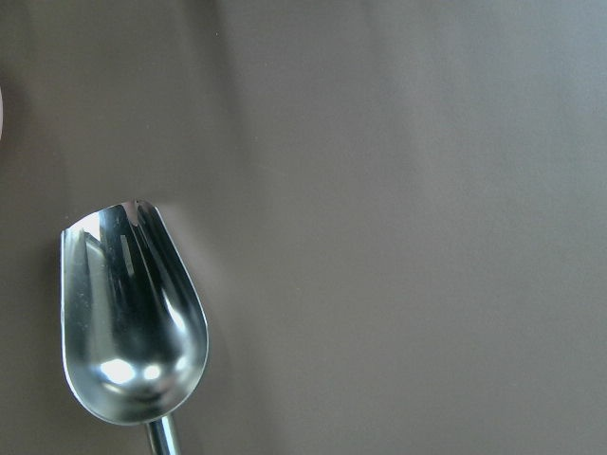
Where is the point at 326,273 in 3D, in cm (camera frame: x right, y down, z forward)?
(1.6, 3.5, 32.2)

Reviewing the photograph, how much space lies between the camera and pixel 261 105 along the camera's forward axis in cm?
31.9

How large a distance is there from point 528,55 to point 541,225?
124mm

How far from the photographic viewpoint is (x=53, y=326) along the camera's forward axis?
32.4 centimetres

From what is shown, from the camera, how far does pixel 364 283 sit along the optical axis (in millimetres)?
322

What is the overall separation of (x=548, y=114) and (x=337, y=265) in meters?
0.189

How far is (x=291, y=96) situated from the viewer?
1.047ft

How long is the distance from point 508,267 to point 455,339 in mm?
66

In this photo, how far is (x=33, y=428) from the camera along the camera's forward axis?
12.80 inches

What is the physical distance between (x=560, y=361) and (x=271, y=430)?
21.9 cm

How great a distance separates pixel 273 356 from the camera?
0.323m

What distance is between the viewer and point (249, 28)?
318 mm

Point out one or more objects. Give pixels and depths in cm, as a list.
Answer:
- metal scoop (128, 322): 29.8 cm

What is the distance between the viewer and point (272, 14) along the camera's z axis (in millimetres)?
318

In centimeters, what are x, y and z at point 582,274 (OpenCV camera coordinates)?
(20.4, 3.5, 32.1)
